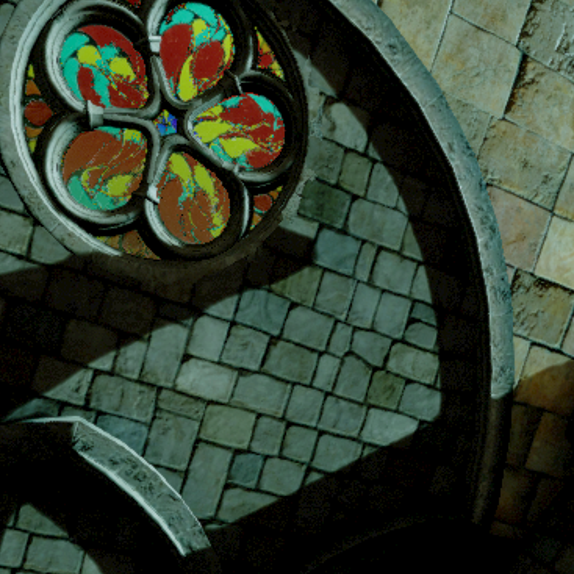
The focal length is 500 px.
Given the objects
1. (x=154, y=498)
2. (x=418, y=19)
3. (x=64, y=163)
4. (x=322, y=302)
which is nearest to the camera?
(x=154, y=498)

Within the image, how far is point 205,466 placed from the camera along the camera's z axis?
4690 mm

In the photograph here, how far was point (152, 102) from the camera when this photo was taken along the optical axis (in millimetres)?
4791

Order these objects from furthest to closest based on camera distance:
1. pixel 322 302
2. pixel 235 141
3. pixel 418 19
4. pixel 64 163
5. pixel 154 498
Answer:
pixel 235 141, pixel 64 163, pixel 418 19, pixel 322 302, pixel 154 498

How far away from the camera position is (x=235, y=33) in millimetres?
5173

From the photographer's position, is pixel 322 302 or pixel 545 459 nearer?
pixel 322 302

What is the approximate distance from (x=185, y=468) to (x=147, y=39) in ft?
13.1

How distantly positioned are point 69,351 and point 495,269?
4501 mm

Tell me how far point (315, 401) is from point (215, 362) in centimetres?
114

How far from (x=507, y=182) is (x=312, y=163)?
2.19m

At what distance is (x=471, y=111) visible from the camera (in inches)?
231

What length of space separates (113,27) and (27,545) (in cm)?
477

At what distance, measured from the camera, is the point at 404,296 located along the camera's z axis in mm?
5581

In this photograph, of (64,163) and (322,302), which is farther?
(64,163)

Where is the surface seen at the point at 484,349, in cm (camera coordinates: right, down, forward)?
(209, 74, 585)

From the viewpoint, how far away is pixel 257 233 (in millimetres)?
5062

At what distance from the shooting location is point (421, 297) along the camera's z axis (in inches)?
223

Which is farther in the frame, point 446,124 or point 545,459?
point 545,459

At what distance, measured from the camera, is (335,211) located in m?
5.33

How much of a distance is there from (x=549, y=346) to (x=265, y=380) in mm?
3342

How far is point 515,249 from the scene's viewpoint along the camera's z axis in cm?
603

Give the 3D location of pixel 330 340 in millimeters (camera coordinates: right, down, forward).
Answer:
(416, 580, 5255)

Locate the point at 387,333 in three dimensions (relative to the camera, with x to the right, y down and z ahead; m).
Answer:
(1.01, 0.54, 5.50)
